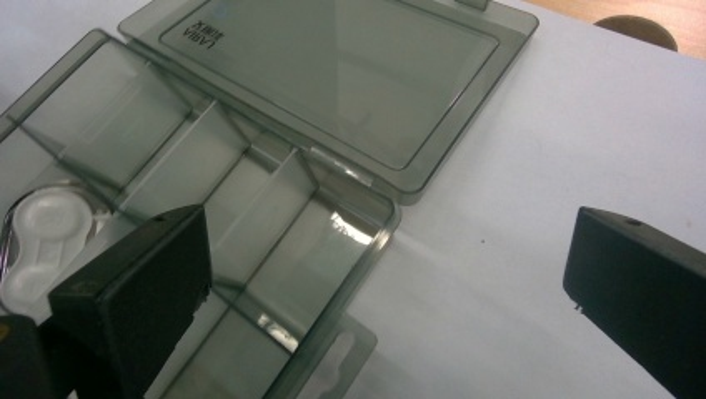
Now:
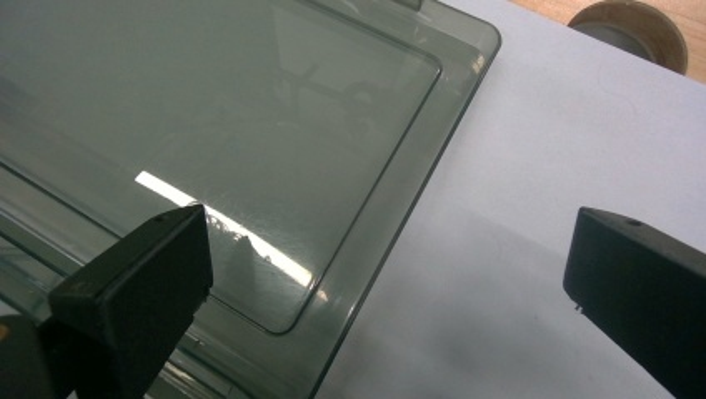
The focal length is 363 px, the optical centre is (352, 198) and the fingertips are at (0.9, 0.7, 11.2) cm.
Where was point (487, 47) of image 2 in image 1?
[528, 29]
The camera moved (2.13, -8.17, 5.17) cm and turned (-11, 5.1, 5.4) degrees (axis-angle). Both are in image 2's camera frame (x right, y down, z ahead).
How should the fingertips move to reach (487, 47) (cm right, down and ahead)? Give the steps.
In image 1: (528, 29)
Lens distortion: small
Without the rotation = (528, 29) rotated by (11, -5.1, -5.4) degrees = (487, -73)
Parallax in y = -73 - 47 = -120 px
Pixels from centre = -73 - 198 = -271 px
Depth = (focal length * move down - pixels from centre * move ahead) / parallax = (363 * (-8.17) - (-271) * 5.17) / (-120) = (-2965.71 - (-1401.07)) / (-120) = -1564.64 / (-120) = 13.0 cm
Right of the camera = (x - centre x) * depth / focal length = (487 - 352) * 13.0 / 363 = 4.8 cm
Down from the camera = (y - centre y) * depth / focal length = (47 - 198) * 13.0 / 363 = -5.4 cm
From the fingertips = (right, down, depth) - fingertips = (4.8, -5.4, 13.0) - (0.9, 0.7, 11.2) = (3.9, -6.1, 1.8) cm
Is that point where the fingertips would close? no
